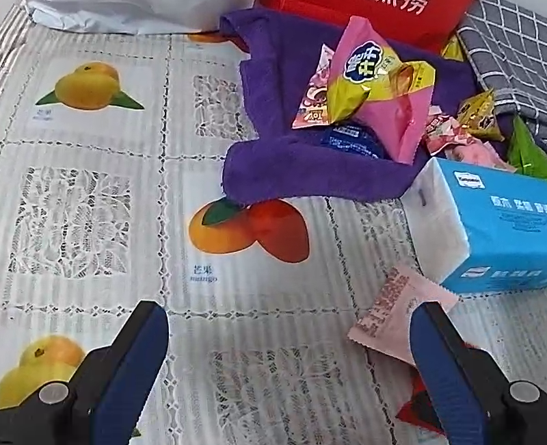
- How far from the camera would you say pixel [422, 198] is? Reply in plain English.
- The camera is 12.1 in from pixel [422, 198].
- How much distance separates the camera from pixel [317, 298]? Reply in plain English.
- About 10.5 in.
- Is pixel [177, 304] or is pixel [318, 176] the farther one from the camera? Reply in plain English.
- My answer is pixel [318, 176].
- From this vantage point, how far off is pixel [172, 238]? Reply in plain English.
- That's 10.3 in.
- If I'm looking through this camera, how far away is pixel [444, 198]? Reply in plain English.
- Maybe 11.1 in.
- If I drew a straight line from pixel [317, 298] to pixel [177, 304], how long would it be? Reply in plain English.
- Around 3.5 in.
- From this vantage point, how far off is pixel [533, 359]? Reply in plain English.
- 11.2 in, roughly.
